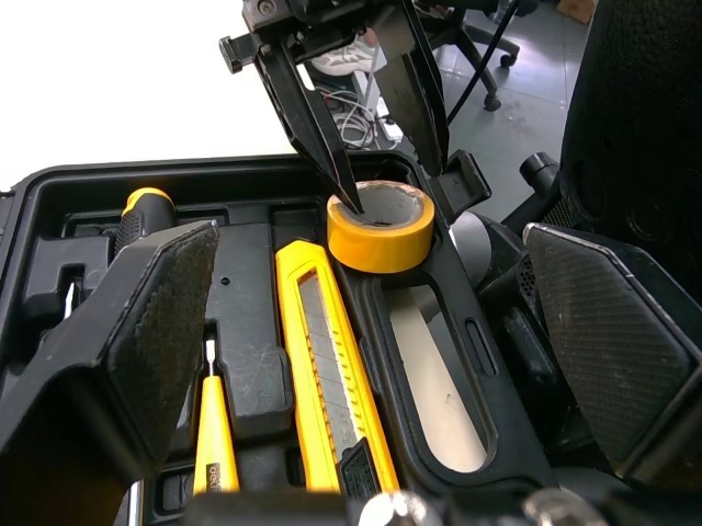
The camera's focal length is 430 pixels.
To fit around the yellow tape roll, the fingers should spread 4.9 cm.
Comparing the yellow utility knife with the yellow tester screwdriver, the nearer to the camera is the yellow tester screwdriver.
